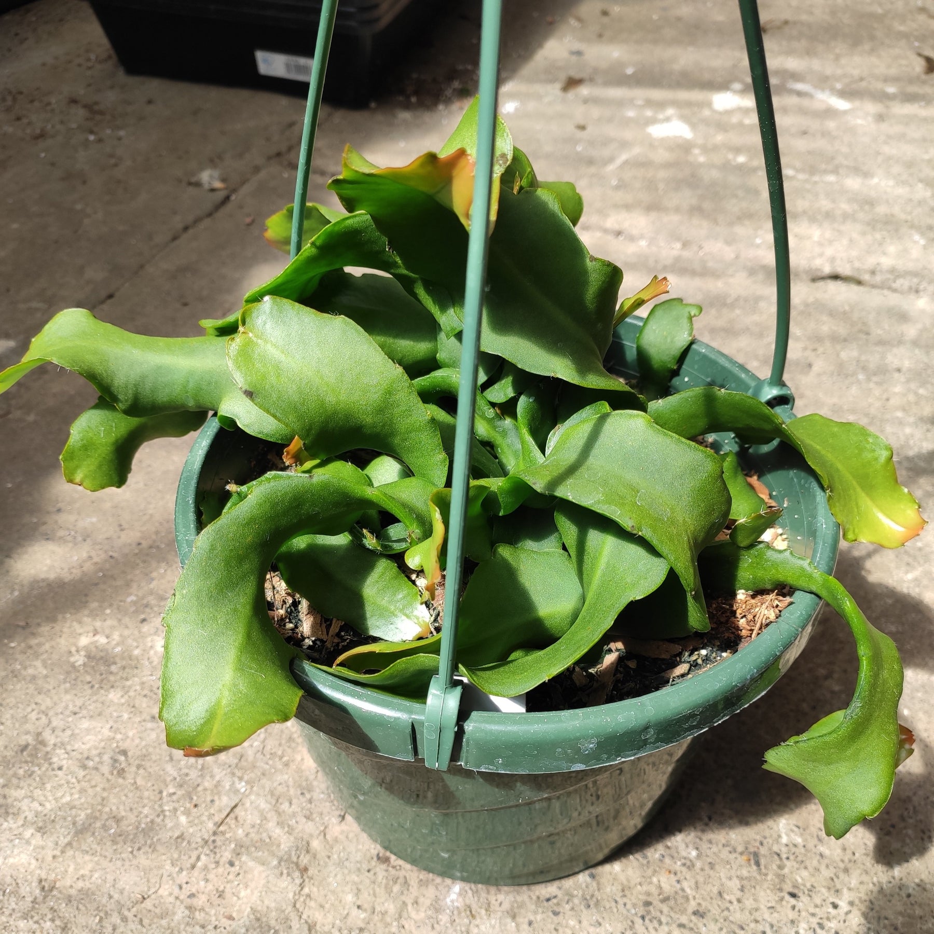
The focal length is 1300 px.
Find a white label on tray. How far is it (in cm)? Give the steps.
Position in the image: (283, 65)
Edges: (256, 60), (310, 71)
Span in the image = √((310 - 256)² + (71 - 60)²) = 55 px
Actual span ≈ 3.7 cm
Depth = focal length · actual span / span in the image = 1300 · 3.7 / 55 = 87.5 cm
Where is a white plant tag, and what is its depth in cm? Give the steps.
Position in the image: (486, 700)
Edges: (461, 691), (524, 710)
Span in the image = √((524 - 461)² + (710 - 691)²) = 66 px
Actual span ≈ 1.8 cm
Depth = focal length · actual span / span in the image = 1300 · 1.8 / 66 = 35.5 cm
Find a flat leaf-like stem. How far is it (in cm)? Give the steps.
Position in the image: (522, 273)
Edges: (345, 169), (629, 390)
Span in the image = √((629 - 345)² + (390 - 169)²) = 360 px
Actual span ≈ 10.3 cm
Depth = focal length · actual span / span in the image = 1300 · 10.3 / 360 = 37.2 cm
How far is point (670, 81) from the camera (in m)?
0.907
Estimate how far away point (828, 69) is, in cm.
90.4
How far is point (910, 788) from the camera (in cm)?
48.1
